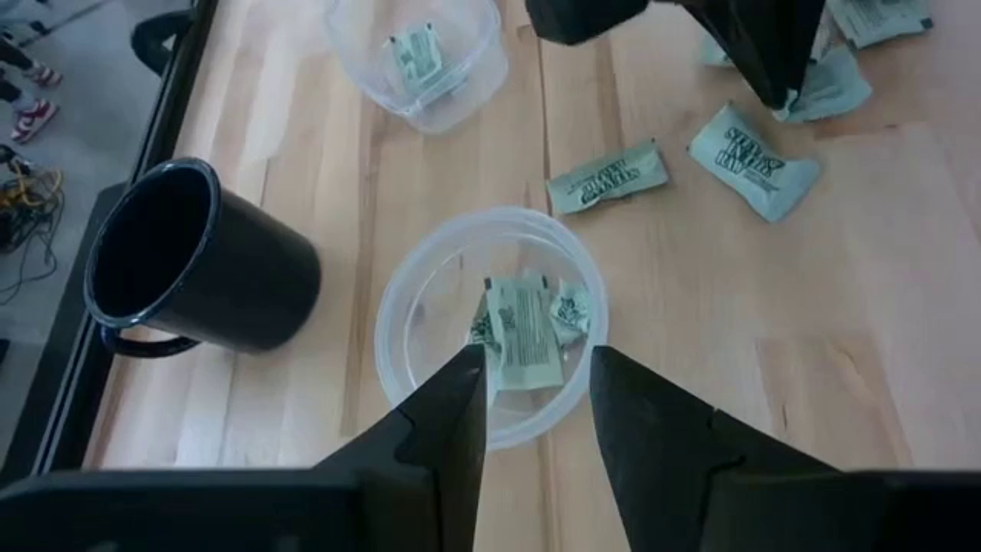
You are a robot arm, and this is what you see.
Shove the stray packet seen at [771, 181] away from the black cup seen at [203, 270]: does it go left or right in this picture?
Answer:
right
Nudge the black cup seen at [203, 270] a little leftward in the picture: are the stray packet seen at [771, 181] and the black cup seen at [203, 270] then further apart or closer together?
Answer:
further apart
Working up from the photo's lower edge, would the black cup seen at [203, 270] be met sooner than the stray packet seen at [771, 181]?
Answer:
yes
